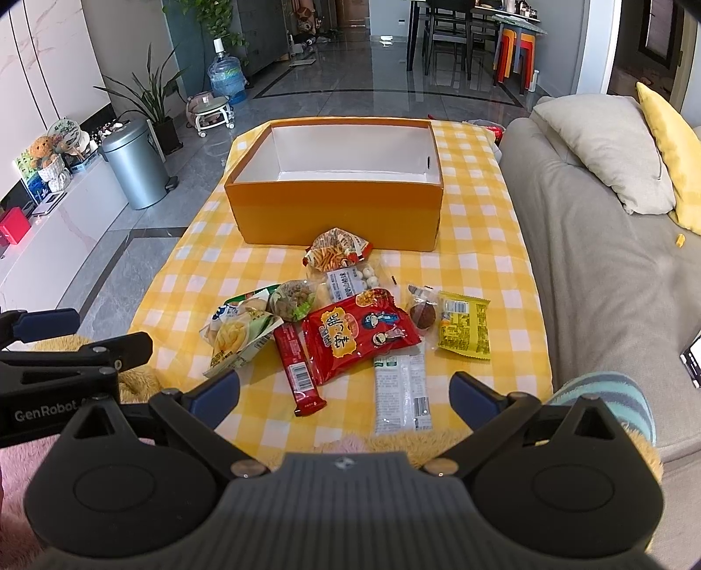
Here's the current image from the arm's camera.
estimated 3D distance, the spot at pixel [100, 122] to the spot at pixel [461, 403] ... 2109 millimeters
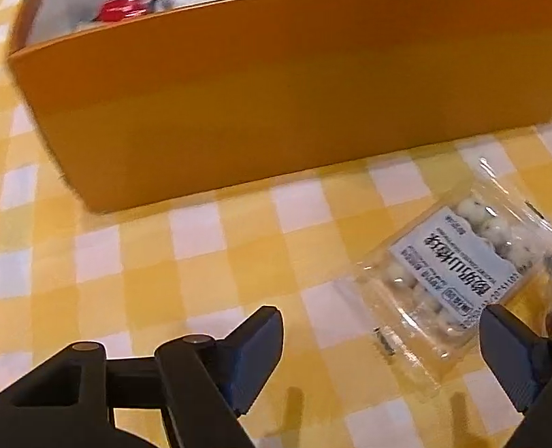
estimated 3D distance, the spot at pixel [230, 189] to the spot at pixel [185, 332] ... 85 millimeters
